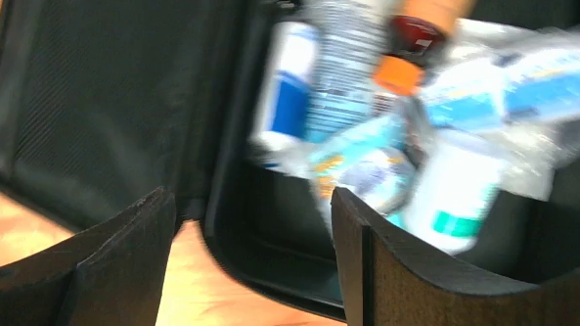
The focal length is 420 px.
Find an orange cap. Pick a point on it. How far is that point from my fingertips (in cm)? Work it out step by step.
Where the fingertips would meet: pixel (252, 196), depth: about 14.9 cm
Orange cap: pixel (398, 74), depth: about 26.5 cm
Forward = object depth - fingertip depth = 26.5 - 14.9 = 11.6 cm
Right of the fingertips: about 8.8 cm
Down from the fingertips: about -6.1 cm
Straight-line distance = sqrt(forward^2 + right^2 + down^2) = sqrt(11.6^2 + 8.8^2 + (-6.1)^2) = 15.8 cm
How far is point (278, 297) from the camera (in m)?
0.238
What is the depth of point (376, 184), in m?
0.280
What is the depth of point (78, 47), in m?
0.284
